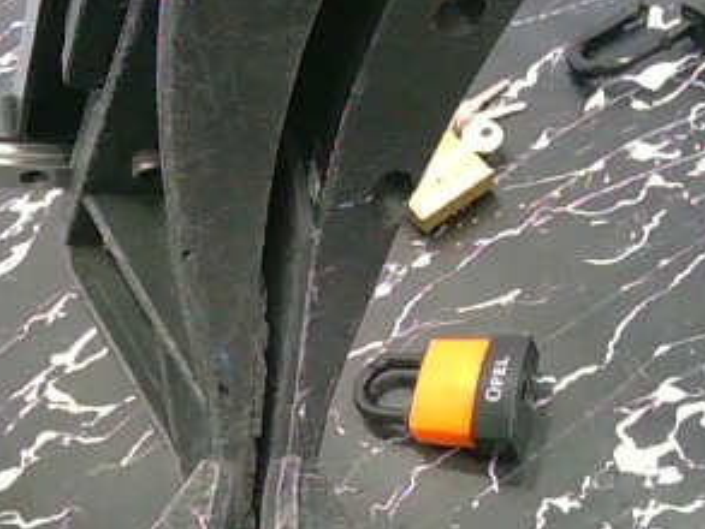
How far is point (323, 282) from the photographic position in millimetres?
162

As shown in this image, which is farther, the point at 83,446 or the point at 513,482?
the point at 83,446

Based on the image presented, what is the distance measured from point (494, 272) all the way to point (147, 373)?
0.808 feet

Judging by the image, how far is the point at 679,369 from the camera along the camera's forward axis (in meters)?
0.362

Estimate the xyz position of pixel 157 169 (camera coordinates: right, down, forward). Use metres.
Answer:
(-0.037, -0.018, 0.179)

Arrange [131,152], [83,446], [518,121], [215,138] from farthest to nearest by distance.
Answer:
1. [518,121]
2. [83,446]
3. [131,152]
4. [215,138]

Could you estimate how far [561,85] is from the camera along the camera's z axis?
475 millimetres

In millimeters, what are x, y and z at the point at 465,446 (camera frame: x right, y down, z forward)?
(43, 69, 357)

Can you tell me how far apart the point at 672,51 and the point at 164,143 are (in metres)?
0.381

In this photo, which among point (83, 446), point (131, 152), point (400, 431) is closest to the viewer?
point (131, 152)

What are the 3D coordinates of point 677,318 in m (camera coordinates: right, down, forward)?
(0.127, 0.022, 0.376)

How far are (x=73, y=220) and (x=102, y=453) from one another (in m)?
0.246

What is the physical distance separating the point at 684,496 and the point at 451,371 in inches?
3.72

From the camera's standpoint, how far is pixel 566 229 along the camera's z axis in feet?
1.375

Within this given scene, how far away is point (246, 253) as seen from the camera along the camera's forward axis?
0.155 m

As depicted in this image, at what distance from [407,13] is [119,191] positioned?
72 millimetres

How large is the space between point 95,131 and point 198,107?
4.0 cm

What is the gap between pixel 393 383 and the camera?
39.4 centimetres

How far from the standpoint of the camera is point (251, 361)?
0.161m

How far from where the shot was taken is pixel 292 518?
0.108 meters

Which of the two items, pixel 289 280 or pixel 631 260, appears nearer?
pixel 289 280

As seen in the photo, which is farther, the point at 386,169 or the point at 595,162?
the point at 595,162

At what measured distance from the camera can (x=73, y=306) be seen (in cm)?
47.6
